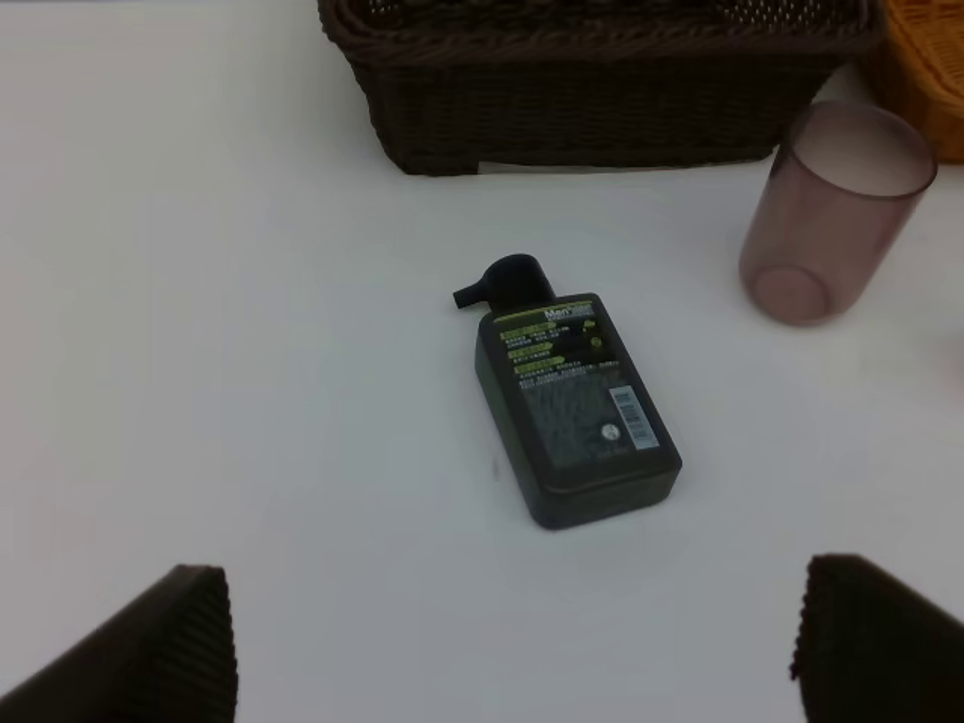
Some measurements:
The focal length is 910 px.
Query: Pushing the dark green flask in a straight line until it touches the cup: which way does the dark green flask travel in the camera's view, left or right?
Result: right
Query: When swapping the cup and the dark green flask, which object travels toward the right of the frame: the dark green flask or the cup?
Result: the dark green flask
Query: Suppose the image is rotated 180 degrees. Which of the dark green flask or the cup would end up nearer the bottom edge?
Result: the cup
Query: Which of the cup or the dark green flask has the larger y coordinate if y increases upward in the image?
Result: the cup
